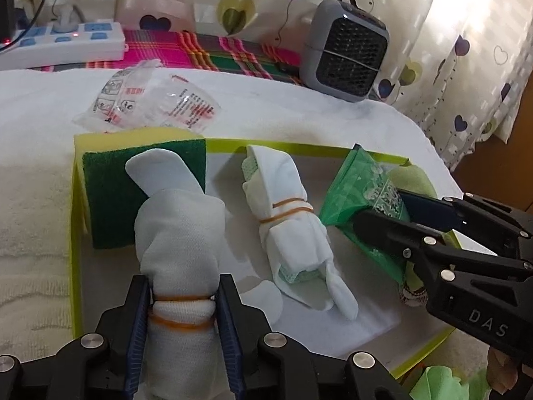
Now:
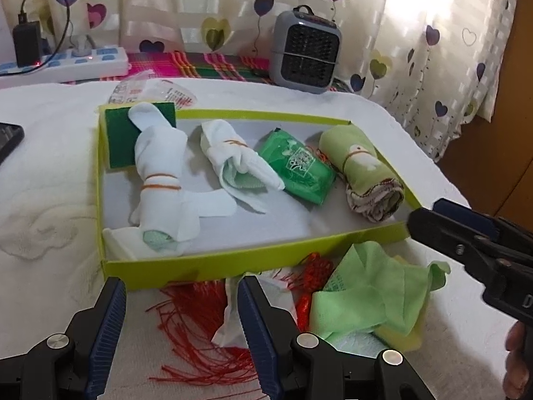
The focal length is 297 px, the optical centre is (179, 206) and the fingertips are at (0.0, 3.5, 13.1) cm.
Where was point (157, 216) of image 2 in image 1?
[178, 379]
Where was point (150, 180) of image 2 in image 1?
[166, 307]
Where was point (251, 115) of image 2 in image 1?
[303, 147]
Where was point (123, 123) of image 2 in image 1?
[117, 178]
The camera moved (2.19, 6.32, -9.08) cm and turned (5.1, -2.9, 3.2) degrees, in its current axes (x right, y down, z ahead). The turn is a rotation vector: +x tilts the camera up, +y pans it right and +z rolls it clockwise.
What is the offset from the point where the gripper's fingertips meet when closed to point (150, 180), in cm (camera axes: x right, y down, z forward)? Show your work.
Same point in image 1: (166, 307)
Lens distortion: small
Without the rotation = (166, 307) rotated by (-5.1, 2.9, -3.2) degrees = (187, 338)
Parallax in y = 338 − 180 = 158 px
Pixels from centre = 338 − 206 = 132 px
Depth = (focal length × move down − pixels from centre × move ahead) ÷ parallax = (297 × 6.32 − 132 × (-9.08)) ÷ 158 = (1877.04 − (-1198.56)) ÷ 158 = 3075.6 ÷ 158 = 19.5 cm
Right of the camera = (x − centre x) × depth ÷ focal length = (150 − 179) × 19.5 ÷ 297 = -1.9 cm
Down from the camera = (y − centre y) × depth ÷ focal length = (180 − 206) × 19.5 ÷ 297 = -1.7 cm
Offset = (right, down, depth) − fingertips = (-1.9, -1.7, 19.5) − (0.0, 3.5, 13.1) = (-1.9, -5.2, 6.4) cm
Between the fingers? no
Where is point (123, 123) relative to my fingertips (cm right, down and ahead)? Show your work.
Same point in image 1: (117, 178)
Lens distortion: small
Without the rotation = (117, 178) rotated by (-5.1, 2.9, -3.2) degrees = (132, 208)
Parallax in y = 208 − 123 = 85 px
Pixels from centre = 208 − 206 = 2 px
Depth = (focal length × move down − pixels from centre × move ahead) ÷ parallax = (297 × 6.32 − 2 × (-9.08)) ÷ 85 = (1877.04 − (-18.16)) ÷ 85 = 1895.2 ÷ 85 = 22.3 cm
Right of the camera ≈ -4.4 cm
Down from the camera ≈ -6.5 cm
Offset = (right, down, depth) − fingertips = (-4.4, -6.5, 22.3) − (0.0, 3.5, 13.1) = (-4.4, -10.0, 9.2) cm
Between the fingers? no
